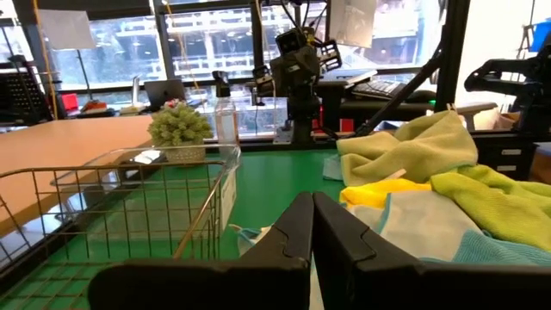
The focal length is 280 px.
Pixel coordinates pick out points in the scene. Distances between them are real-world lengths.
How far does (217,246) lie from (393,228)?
0.225 meters

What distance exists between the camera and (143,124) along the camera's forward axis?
1156mm

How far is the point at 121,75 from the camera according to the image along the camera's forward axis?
129.85 inches

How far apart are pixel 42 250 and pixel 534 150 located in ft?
3.432

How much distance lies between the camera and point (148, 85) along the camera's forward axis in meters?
2.419

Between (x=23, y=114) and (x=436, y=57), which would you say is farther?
(x=23, y=114)

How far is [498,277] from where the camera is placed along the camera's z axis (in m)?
0.034

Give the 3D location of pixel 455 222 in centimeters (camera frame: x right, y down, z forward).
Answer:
(19.7, 7.2, 30.8)

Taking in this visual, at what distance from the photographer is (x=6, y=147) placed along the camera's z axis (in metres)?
0.933

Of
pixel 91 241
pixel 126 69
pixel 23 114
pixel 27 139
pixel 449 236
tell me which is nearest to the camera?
pixel 449 236

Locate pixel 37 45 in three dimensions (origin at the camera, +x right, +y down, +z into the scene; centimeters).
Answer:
(-252.7, -118.3, 289.8)

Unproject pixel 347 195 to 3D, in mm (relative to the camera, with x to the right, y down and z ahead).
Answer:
(108, 59, 433)

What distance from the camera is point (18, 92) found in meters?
2.006

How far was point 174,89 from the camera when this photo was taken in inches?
94.99

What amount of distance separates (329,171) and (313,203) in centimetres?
51.3

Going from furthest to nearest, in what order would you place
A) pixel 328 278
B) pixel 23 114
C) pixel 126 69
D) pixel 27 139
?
pixel 126 69 → pixel 23 114 → pixel 27 139 → pixel 328 278

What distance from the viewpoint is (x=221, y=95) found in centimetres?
63.8

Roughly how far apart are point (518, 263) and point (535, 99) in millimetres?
716

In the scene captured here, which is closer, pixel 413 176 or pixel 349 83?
pixel 413 176

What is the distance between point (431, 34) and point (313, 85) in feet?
10.970

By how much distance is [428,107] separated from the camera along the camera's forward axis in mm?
920

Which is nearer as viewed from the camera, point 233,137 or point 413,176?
point 413,176

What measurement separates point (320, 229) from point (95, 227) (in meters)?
0.480
